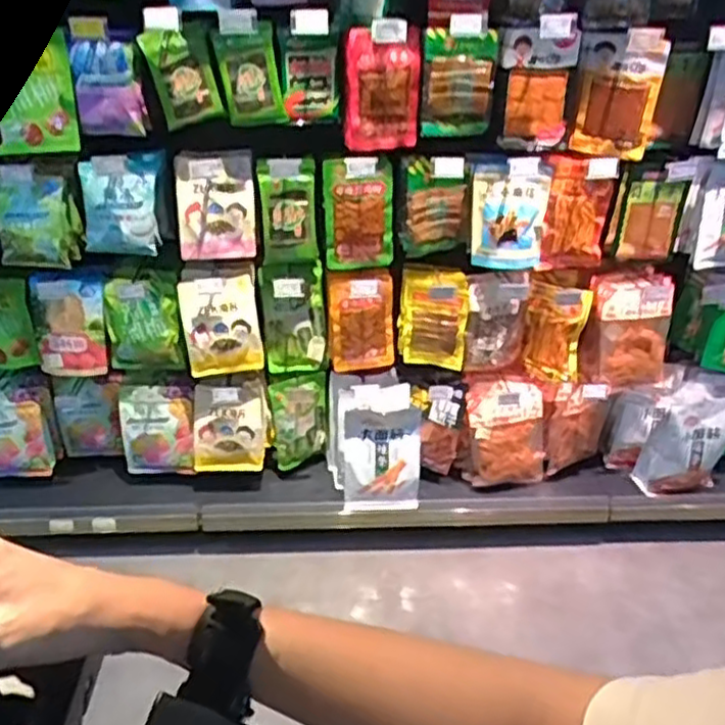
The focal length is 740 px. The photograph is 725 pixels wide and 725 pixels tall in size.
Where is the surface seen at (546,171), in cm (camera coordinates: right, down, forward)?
(45.8, -47.6, 183.1)

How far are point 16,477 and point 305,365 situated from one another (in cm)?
92.0

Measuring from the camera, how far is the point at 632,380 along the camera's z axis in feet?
6.782

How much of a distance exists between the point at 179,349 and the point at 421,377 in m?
0.688

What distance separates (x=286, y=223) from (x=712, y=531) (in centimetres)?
152.8

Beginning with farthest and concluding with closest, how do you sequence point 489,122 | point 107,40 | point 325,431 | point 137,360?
point 325,431 > point 137,360 > point 489,122 > point 107,40

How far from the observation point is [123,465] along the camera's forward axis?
2.265 meters

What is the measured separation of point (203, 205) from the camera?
1.837 meters

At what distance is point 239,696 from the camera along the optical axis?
41.6 cm

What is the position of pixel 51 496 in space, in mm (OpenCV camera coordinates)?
(-933, 403, 2212)

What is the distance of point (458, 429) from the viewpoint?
7.046 ft

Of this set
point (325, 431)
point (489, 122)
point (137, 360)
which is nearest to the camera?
point (489, 122)

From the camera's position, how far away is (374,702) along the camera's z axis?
400 millimetres

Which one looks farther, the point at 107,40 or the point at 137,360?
the point at 137,360

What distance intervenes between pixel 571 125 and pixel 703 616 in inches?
52.27

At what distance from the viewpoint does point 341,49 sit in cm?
168.4

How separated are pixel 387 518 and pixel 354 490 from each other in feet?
0.443

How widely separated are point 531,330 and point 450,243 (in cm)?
36.3

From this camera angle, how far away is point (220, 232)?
187.7 centimetres

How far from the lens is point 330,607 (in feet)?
6.641

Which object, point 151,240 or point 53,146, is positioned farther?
point 151,240

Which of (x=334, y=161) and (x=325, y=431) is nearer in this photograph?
(x=334, y=161)

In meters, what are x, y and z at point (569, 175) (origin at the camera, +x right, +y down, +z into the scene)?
(0.526, -0.477, 1.876)
